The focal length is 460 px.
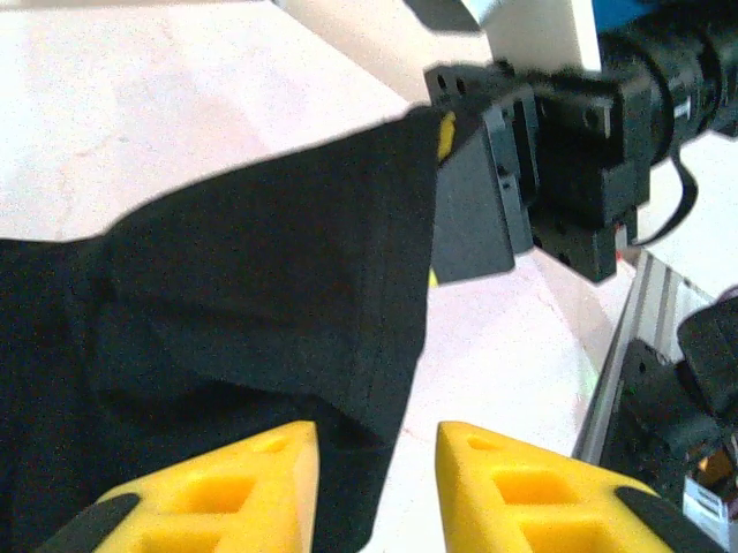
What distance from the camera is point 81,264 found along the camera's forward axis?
0.279m

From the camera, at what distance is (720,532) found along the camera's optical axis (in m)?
0.372

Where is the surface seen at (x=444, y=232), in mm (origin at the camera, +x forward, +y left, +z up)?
(155, -26, 15)

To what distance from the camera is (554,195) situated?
0.159 metres

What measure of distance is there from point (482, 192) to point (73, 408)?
9.57 inches

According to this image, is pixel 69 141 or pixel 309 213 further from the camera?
pixel 69 141

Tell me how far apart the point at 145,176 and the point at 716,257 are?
27.38 inches

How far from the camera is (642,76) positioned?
12.8cm

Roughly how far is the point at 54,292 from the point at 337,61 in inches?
21.45

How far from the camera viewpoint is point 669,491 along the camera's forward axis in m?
0.375

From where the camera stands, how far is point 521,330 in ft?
1.461

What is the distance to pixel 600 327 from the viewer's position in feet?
1.617

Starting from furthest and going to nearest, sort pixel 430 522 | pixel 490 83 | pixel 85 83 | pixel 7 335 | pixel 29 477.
pixel 85 83 > pixel 430 522 > pixel 7 335 > pixel 29 477 > pixel 490 83

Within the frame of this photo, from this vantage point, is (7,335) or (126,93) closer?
(7,335)

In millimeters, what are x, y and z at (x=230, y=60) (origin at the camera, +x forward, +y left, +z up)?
(572, 177, 274)

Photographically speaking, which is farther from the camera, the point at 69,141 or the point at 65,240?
the point at 69,141

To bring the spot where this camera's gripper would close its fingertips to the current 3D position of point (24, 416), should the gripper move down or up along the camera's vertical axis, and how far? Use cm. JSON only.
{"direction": "down", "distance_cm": 4.0}

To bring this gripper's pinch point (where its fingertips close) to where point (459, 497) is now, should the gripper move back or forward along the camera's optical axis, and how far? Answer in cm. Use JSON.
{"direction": "back", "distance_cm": 2.0}

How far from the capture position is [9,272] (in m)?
0.275

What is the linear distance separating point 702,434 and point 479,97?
14.31 inches

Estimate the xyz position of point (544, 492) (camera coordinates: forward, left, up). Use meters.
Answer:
(0.072, -0.028, -0.035)

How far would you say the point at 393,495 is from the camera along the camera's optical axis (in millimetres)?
296

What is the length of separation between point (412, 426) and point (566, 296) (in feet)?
0.892

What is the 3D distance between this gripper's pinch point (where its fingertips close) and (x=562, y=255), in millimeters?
111

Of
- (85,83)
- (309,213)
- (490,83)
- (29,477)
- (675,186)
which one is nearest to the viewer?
(309,213)

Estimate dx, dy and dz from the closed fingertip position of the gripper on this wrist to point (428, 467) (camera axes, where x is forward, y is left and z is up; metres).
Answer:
(0.224, -0.040, -0.100)

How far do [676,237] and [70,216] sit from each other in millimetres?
705
